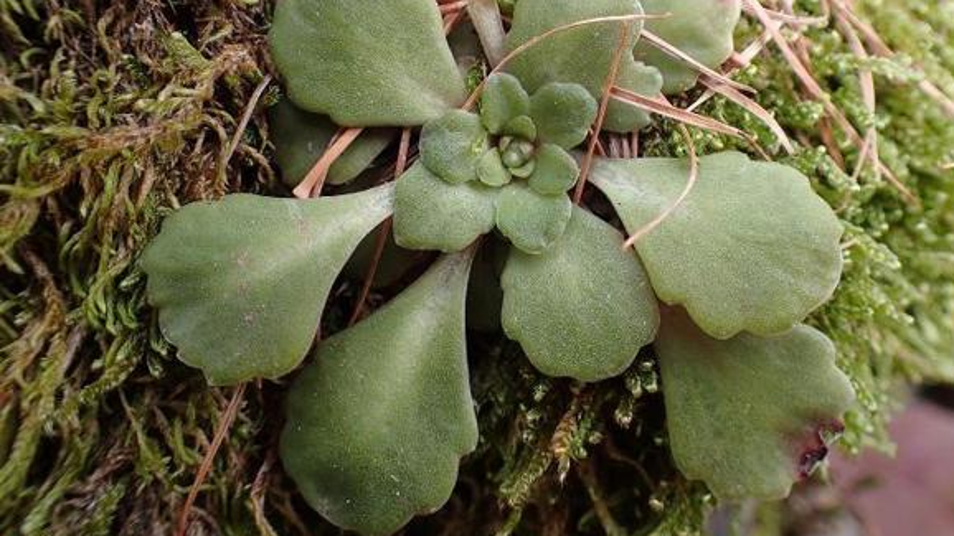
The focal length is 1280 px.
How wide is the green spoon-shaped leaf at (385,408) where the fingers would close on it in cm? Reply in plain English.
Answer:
I'd estimate 1.6 cm.
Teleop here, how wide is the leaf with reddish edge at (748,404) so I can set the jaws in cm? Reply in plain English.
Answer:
Around 1.6 cm across.
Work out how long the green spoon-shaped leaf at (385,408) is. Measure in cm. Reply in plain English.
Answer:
2.5 cm end to end.
